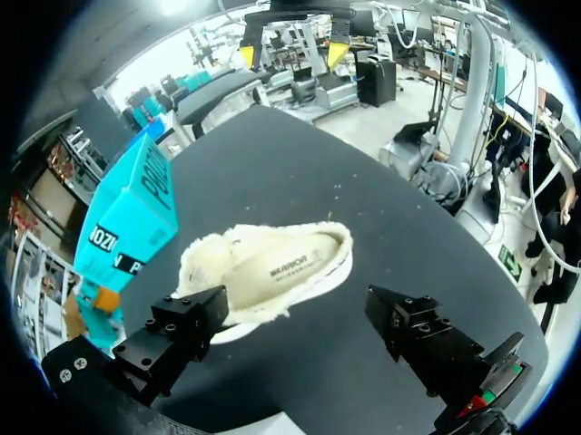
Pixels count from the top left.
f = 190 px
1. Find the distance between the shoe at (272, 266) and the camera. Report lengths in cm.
24.4 cm
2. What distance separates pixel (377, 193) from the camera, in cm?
29.3 cm
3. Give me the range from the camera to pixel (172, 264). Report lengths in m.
0.319 m
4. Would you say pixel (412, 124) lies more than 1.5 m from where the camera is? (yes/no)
no
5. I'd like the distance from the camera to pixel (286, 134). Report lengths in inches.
17.7 in
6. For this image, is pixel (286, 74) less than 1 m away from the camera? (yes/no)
no
